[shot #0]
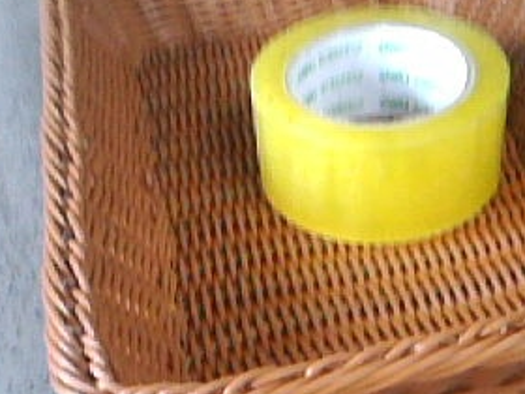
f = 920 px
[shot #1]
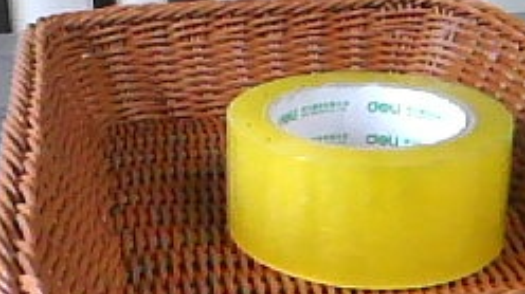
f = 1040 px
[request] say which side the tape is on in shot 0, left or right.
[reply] right
